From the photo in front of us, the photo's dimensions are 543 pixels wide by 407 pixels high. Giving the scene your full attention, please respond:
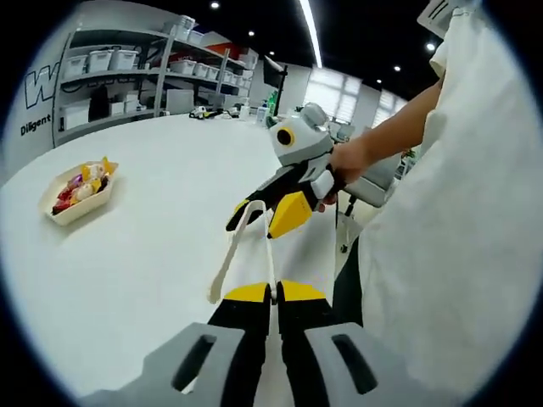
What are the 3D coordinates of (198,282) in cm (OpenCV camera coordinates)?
(-8.1, 8.4, 16.4)

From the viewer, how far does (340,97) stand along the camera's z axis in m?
4.775

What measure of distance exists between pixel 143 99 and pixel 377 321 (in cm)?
319.6

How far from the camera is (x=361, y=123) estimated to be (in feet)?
16.043

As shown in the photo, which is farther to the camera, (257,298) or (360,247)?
(360,247)

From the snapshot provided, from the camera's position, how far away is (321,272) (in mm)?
218

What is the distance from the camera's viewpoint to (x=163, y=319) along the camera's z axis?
11.6 centimetres

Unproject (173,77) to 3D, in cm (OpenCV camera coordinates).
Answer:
(-166.3, -205.9, 203.6)

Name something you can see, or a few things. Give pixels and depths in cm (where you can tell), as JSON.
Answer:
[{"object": "white table", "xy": [152, 254], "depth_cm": 17.1}, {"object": "food", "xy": [82, 185]}, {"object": "shallow white tray", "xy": [61, 216]}]

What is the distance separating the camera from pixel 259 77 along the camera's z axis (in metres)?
4.464

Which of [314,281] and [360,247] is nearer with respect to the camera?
[314,281]

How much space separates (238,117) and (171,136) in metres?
0.950

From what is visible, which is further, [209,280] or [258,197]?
[258,197]

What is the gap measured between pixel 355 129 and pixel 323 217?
5.759 metres

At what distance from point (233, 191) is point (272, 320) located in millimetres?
251

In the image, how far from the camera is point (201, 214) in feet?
0.858

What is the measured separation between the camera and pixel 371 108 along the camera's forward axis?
4.602m

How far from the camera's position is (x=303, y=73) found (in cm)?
470.1
